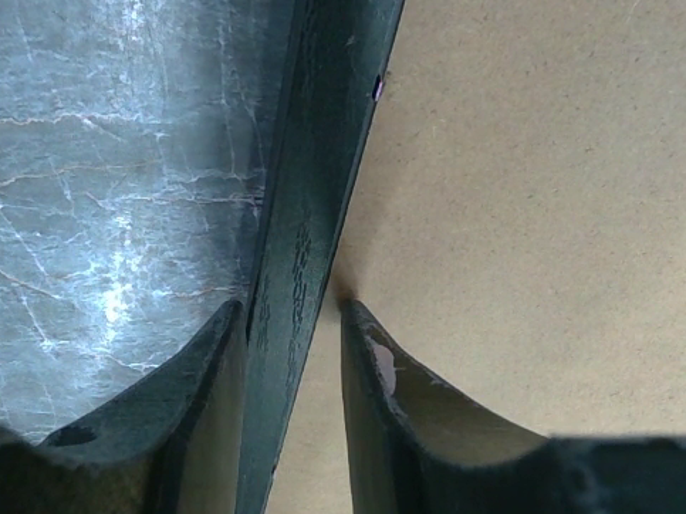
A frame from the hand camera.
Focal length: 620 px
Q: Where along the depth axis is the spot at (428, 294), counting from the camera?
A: Relative to the camera, the spot at (428, 294) sits at a depth of 0.155 m.
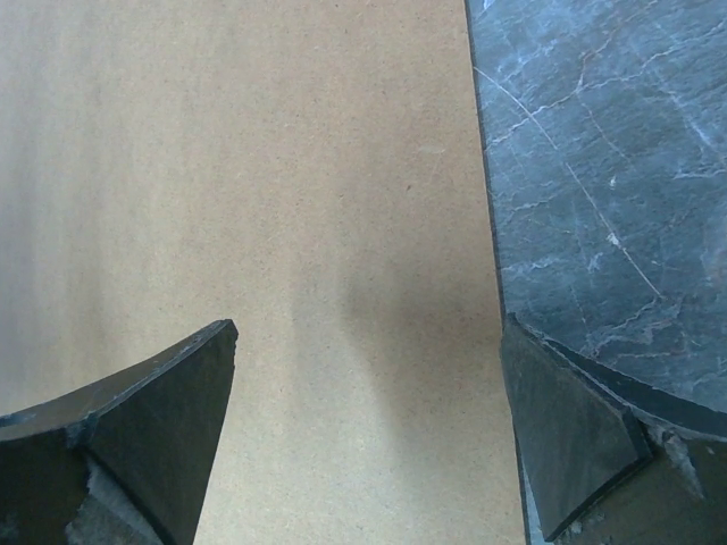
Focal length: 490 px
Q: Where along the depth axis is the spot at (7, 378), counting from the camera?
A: Relative to the camera, the spot at (7, 378) sits at a depth of 0.318 m.
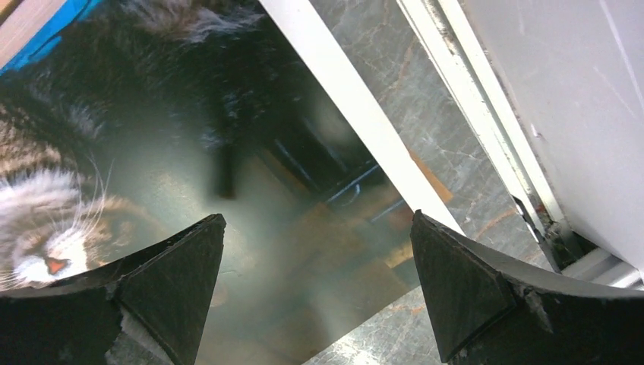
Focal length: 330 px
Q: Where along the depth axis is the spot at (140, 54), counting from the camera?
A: Relative to the camera, the spot at (140, 54) sits at a depth of 0.137 m.
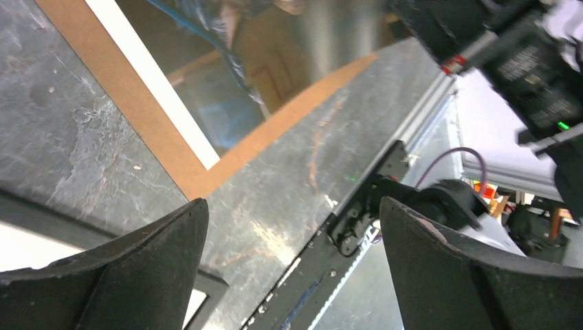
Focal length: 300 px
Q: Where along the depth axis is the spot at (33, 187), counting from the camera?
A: Relative to the camera, the spot at (33, 187) sits at a depth of 0.194 m.
